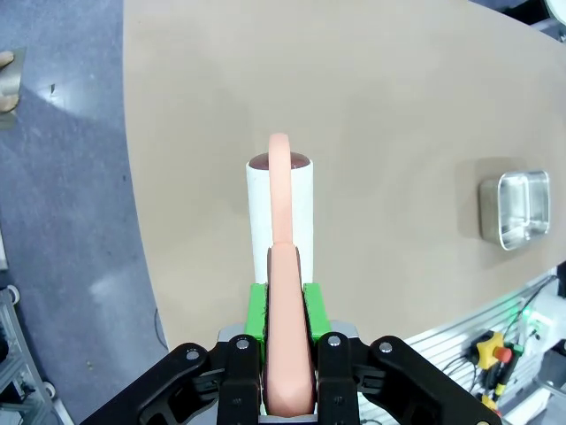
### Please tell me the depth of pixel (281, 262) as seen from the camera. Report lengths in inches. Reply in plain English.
The camera sees pixel (281, 262) at a depth of 6.1 inches.

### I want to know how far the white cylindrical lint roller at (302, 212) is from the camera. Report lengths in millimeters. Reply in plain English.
The white cylindrical lint roller at (302, 212) has a depth from the camera of 197 millimeters.

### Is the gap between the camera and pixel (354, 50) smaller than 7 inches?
No.

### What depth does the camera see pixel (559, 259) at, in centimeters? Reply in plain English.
Pixel (559, 259) sits 57.2 centimeters from the camera.

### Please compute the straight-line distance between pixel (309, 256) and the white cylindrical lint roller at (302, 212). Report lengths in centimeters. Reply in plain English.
The 3D distance between pixel (309, 256) and the white cylindrical lint roller at (302, 212) comes to 3.2 centimeters.

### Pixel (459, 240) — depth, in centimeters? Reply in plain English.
The estimated depth of pixel (459, 240) from the camera is 47.4 centimeters.

